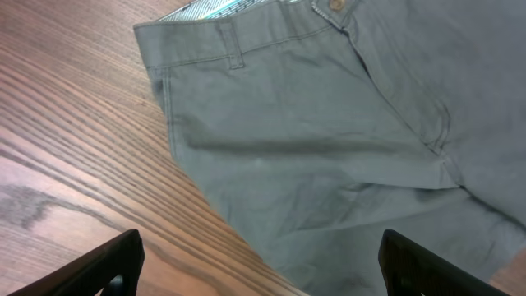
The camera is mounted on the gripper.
What's the left-right separation from the fingertips to the grey shorts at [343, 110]?
A: 3.4 inches to the right
B: 3.4 inches to the left
Answer: A: 3.4 inches to the right
Tell me the along-axis distance from the gripper's tips to the grey shorts.
A: 14.7 inches
B: 26.4 inches
C: 8.2 inches
D: 4.5 inches
Answer: C: 8.2 inches
